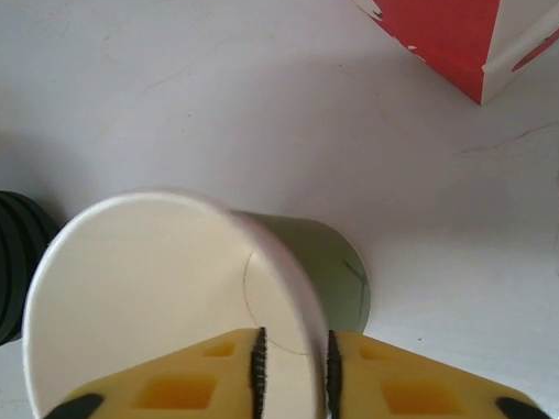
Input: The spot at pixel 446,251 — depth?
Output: The depth is 181 millimetres.
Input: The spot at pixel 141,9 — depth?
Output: The depth is 244 millimetres.
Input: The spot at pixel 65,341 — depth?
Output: The depth is 127 millimetres.
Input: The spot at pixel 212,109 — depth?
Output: The depth is 225 millimetres.
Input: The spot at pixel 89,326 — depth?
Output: The depth is 133 millimetres.
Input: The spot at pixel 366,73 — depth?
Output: The depth is 193 millimetres.
